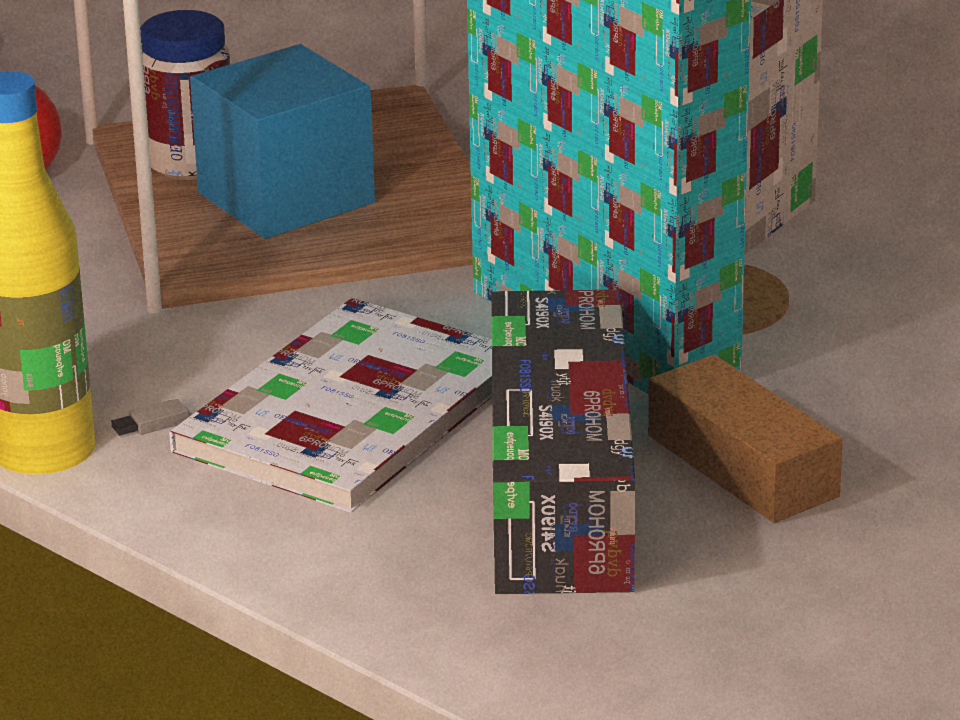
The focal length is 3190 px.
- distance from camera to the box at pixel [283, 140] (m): 2.01
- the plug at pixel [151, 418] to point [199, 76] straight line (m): 0.29
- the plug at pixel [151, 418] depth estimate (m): 1.85
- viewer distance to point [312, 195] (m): 2.05
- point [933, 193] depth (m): 2.10
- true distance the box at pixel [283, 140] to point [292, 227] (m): 0.06
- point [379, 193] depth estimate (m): 2.09
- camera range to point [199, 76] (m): 2.05
